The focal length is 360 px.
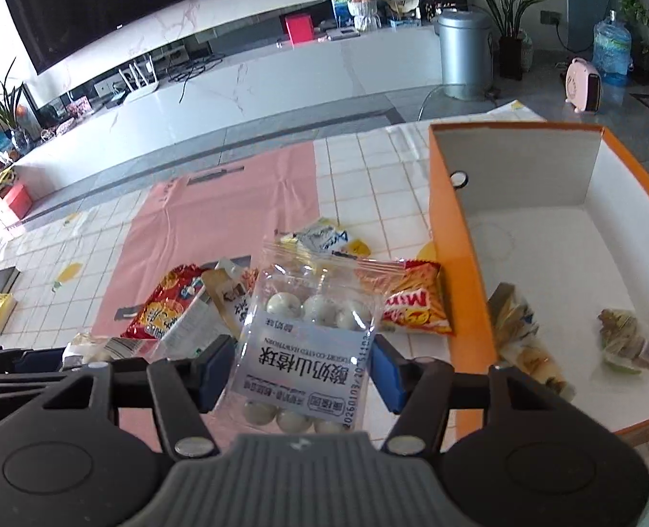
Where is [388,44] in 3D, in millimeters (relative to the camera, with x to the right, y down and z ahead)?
(317, -1024, 1451)

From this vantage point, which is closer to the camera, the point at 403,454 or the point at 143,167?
the point at 403,454

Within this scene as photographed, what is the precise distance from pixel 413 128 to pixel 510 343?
42.8cm

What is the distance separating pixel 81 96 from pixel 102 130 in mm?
403

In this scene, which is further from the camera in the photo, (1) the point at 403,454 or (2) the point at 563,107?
(2) the point at 563,107

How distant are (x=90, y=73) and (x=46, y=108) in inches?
17.32

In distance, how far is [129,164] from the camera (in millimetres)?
1667

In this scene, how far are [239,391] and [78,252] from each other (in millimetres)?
535

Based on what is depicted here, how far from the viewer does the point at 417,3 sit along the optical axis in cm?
141.6

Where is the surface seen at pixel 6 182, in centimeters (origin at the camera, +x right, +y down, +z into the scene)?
(-191.8, -48.6, 150.8)

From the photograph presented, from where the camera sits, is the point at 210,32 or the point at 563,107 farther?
the point at 210,32

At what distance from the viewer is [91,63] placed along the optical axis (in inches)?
57.67

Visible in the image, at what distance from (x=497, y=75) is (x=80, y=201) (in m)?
2.35

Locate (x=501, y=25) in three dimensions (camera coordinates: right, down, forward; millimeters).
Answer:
(972, -1257, 1445)

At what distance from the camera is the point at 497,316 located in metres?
0.21

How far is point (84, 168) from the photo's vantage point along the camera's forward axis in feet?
5.48

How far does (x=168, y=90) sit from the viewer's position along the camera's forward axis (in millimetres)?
1469

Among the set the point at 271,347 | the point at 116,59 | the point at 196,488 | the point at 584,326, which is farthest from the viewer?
the point at 116,59

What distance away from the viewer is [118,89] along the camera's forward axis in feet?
5.26

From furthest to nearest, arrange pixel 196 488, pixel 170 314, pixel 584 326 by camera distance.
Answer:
pixel 170 314 → pixel 584 326 → pixel 196 488

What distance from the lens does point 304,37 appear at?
150.8 cm

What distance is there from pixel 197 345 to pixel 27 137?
2.26 m

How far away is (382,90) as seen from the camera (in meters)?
1.62
